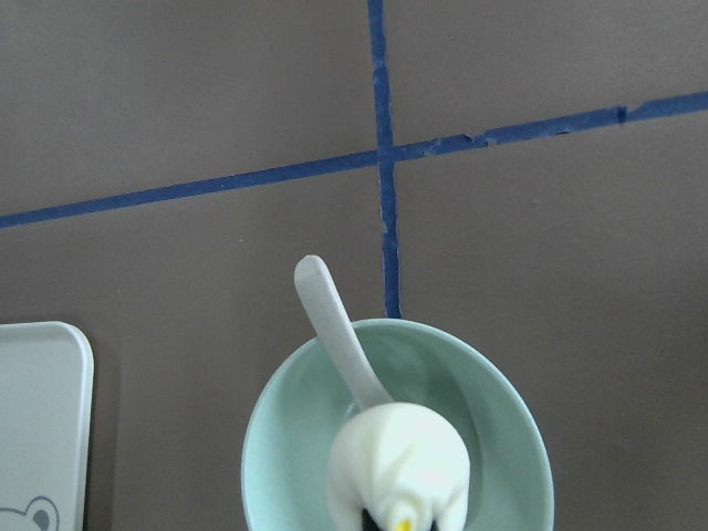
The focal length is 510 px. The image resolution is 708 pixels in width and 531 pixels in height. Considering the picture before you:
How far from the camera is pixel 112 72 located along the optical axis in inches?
15.55

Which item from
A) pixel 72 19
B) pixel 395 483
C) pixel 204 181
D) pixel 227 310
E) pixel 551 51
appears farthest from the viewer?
pixel 72 19

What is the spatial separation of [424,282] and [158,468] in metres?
0.20

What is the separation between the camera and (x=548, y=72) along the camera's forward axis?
10.98 inches

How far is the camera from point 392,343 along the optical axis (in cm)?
26.3

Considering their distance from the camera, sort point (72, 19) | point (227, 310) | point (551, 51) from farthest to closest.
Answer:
point (72, 19) > point (227, 310) > point (551, 51)

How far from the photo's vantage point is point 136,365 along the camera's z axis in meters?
0.34

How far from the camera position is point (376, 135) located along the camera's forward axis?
1.009 ft

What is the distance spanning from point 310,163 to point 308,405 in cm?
14.7

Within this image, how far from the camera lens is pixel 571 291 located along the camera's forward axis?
25.7cm

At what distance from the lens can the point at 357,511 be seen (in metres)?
0.21

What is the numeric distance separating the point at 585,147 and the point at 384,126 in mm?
112

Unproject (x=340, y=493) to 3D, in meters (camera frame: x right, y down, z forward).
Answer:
(-0.007, 0.098, 0.218)

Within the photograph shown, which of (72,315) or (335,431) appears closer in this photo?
(335,431)

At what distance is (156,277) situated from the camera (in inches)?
13.66

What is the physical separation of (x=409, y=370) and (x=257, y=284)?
11.2 centimetres

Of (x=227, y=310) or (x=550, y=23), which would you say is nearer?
(x=550, y=23)

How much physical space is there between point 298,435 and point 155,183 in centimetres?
20.6

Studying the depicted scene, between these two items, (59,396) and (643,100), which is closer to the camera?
(643,100)

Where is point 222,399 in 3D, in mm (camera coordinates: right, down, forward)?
(-81, 83, 313)

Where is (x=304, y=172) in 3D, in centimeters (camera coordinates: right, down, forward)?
(-3.2, -5.7, 32.0)

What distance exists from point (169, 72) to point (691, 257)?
35.1 centimetres

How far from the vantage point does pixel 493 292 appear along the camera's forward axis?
0.884ft
